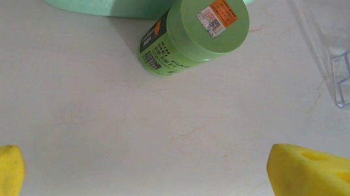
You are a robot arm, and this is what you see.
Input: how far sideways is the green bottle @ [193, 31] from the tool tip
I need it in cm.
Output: To line the gripper up with the green bottle @ [193, 31], it needs to move 2.9 cm to the right.
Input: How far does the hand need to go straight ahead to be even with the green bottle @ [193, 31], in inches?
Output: Along the tool axis, the green bottle @ [193, 31] sits beyond the tool tip by 3.1 in.
